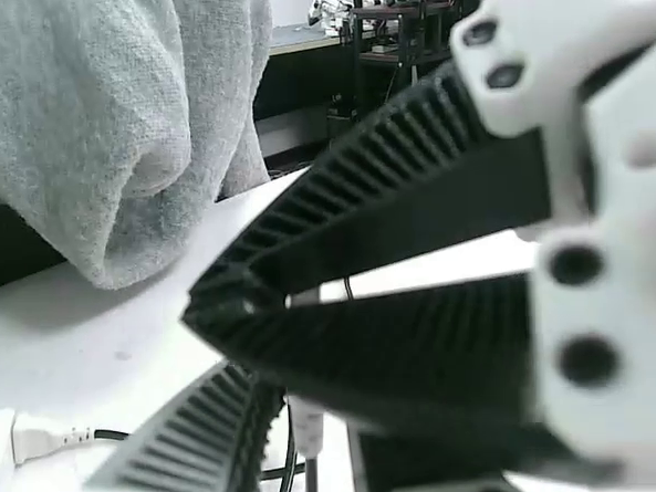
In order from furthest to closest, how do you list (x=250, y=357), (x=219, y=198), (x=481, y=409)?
1. (x=219, y=198)
2. (x=250, y=357)
3. (x=481, y=409)

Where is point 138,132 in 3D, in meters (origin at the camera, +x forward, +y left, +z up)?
(0.307, 0.117, 0.071)

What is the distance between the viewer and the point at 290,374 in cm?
8.1

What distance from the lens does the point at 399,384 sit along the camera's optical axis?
70 mm

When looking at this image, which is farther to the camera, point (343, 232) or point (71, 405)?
point (71, 405)

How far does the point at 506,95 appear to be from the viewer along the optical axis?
0.08 meters

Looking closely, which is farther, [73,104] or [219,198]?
[219,198]

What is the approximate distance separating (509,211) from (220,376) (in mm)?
66

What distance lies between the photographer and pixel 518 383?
0.203 ft

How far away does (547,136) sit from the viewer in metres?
0.08

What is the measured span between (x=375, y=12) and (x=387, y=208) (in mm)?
2093

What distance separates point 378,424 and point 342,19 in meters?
2.20

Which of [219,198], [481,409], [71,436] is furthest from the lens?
[219,198]

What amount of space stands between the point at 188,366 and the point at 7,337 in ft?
0.43

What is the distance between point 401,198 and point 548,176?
0.95 inches

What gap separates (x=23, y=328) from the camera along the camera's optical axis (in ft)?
1.07

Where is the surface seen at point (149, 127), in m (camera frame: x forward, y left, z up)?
(0.312, 0.112, 0.074)

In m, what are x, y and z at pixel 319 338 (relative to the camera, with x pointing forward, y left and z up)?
(0.082, 0.001, -0.015)

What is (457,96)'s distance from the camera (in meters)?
0.09

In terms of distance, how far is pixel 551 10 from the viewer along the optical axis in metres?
0.07

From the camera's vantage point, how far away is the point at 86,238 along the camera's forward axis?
31.9cm

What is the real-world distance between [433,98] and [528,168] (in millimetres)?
21

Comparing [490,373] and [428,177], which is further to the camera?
[428,177]
